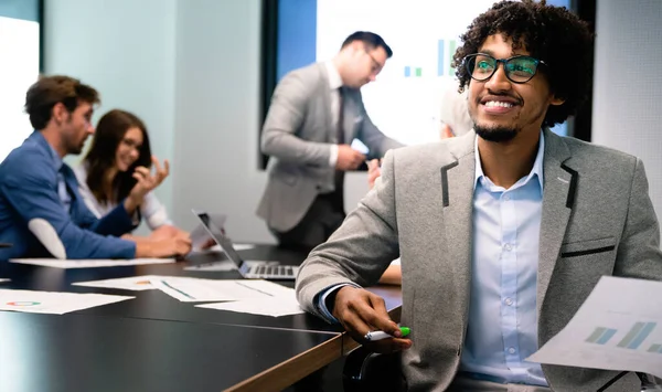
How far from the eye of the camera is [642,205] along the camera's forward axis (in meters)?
1.57

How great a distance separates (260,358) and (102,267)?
1.47 m

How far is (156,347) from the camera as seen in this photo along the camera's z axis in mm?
1251

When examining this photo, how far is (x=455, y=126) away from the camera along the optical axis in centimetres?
359

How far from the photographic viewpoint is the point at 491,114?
5.47ft

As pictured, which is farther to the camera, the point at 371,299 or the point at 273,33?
the point at 273,33

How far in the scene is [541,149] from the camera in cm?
169

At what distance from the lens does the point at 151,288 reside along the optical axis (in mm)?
1985

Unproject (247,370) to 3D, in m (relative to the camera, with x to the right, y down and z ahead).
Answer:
(-0.12, 0.26, 1.11)

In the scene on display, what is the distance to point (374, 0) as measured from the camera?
15.2 ft

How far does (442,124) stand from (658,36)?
1.04m

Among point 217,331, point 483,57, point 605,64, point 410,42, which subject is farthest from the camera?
point 410,42

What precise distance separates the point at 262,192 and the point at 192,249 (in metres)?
1.72

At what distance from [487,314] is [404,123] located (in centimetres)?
301

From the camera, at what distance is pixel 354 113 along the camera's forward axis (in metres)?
4.61

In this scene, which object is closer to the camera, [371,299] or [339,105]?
[371,299]

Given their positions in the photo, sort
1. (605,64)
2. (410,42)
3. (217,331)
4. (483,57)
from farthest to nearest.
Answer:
(410,42) > (605,64) > (483,57) > (217,331)

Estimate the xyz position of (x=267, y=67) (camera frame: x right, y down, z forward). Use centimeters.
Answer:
(-42, -84, 493)

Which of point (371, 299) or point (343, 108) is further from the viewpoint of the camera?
point (343, 108)

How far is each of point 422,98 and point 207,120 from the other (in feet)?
4.95

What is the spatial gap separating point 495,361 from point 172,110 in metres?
3.97

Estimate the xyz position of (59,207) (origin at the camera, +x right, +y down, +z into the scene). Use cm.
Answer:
(-106, 4, 290)

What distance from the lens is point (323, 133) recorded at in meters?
4.60
